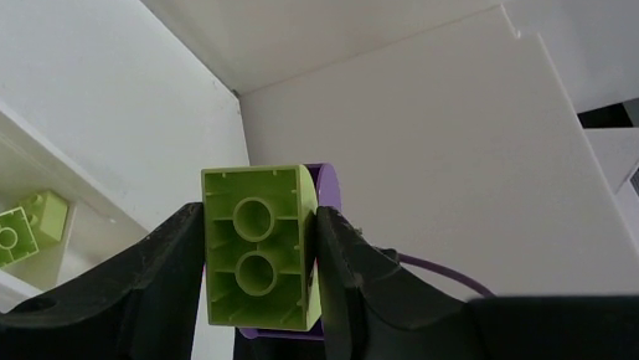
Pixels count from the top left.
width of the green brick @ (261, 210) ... 2.9 cm
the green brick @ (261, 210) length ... 4.5 cm
